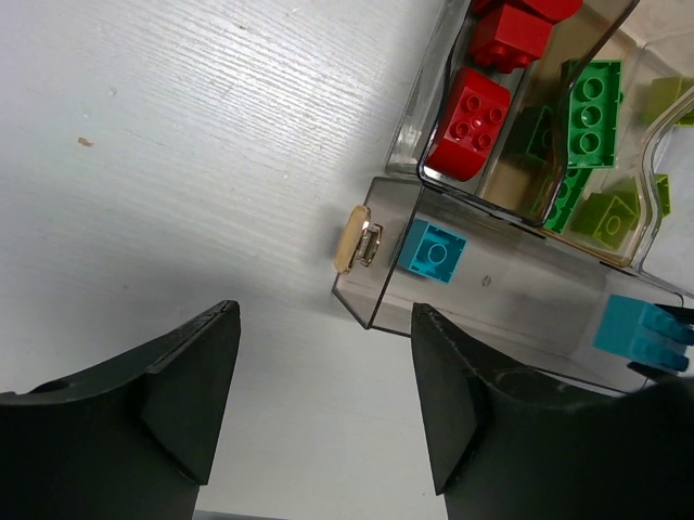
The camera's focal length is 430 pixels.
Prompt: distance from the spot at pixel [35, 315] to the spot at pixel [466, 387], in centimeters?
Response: 24.0 centimeters.

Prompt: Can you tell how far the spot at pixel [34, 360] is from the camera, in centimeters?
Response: 23.4 centimeters.

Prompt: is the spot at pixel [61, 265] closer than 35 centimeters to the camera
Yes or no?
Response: Yes.

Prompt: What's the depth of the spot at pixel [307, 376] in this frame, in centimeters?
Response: 28.6 centimeters.

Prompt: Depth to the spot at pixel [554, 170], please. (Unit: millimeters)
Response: 229 millimeters.

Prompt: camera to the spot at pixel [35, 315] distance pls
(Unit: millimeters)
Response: 229 millimeters.

